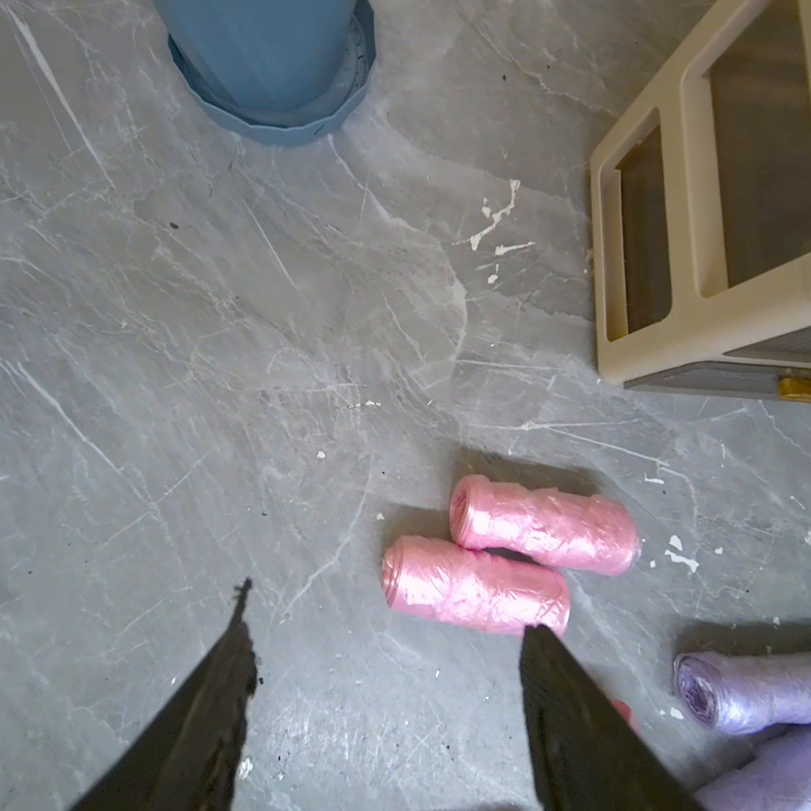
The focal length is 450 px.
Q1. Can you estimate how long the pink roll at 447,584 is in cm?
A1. approximately 10 centimeters

